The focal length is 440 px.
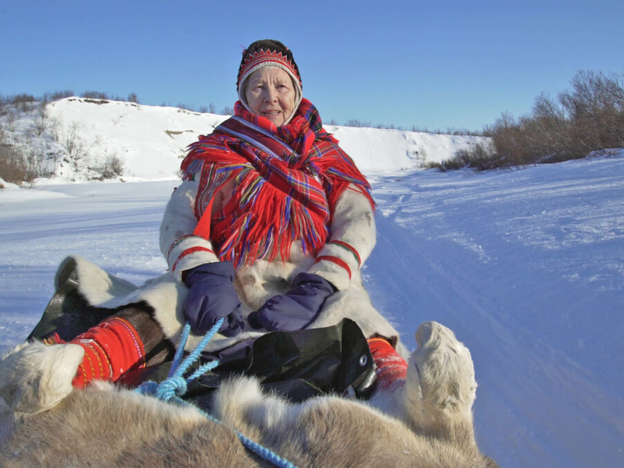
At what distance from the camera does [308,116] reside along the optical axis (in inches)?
101

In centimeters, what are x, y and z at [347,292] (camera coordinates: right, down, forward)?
(15, 25, 189)

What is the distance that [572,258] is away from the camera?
3.08 m

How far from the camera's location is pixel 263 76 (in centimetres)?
257

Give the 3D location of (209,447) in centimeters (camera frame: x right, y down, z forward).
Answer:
(-20, 43, 88)

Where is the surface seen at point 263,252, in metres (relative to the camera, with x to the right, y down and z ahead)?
(-0.24, 0.09, 2.16)

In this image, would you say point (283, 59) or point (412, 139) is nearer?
point (283, 59)

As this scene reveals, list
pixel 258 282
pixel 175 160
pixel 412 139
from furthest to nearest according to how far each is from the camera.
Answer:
pixel 412 139, pixel 175 160, pixel 258 282

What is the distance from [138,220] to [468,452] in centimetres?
808

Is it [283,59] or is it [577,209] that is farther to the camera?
[577,209]

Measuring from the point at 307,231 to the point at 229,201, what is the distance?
17.6 inches

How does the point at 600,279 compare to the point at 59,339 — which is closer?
the point at 59,339

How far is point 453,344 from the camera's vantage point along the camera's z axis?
3.49 ft

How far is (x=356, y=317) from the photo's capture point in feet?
5.66

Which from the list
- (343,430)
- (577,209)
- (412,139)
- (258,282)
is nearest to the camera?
(343,430)

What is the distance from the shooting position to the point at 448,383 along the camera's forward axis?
39.7 inches

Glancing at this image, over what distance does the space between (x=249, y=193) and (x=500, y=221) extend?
3.61 m

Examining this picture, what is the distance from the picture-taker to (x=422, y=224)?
20.0 ft

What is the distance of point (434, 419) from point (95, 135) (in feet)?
134

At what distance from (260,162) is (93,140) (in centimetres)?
3845

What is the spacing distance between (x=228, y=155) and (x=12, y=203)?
13813 mm

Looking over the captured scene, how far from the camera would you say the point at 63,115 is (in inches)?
1555

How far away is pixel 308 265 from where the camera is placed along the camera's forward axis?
2.19m
